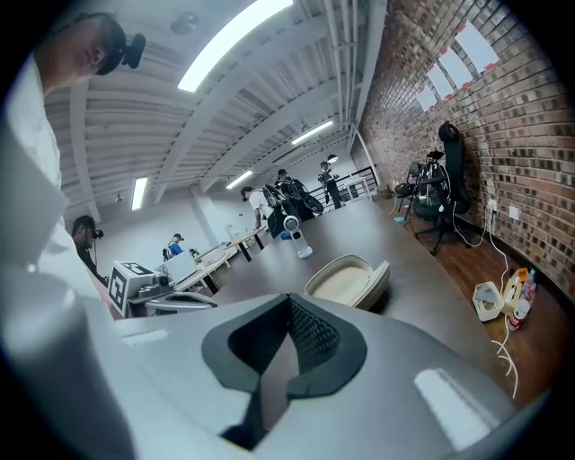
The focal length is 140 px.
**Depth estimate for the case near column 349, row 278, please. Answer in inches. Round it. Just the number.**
11

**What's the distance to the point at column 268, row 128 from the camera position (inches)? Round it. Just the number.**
111

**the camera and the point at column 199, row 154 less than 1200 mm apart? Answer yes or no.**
no

